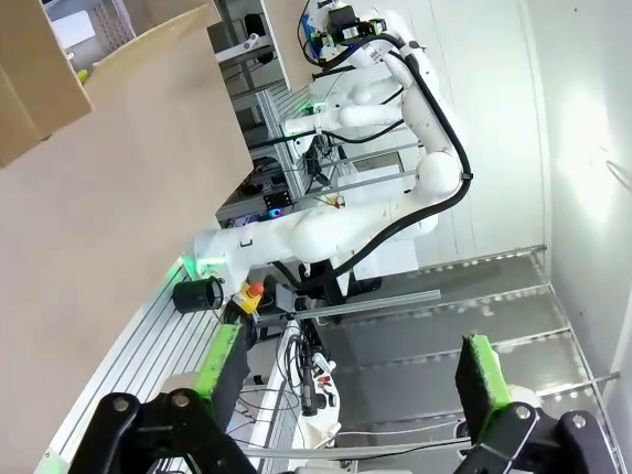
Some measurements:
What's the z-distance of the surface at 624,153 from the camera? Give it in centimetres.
178.2
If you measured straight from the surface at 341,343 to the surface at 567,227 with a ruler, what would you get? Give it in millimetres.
2246
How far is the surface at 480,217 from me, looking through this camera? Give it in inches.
142.8
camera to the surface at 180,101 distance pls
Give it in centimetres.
85.3
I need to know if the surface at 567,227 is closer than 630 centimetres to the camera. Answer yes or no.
Yes.
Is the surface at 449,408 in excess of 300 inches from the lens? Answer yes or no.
No.
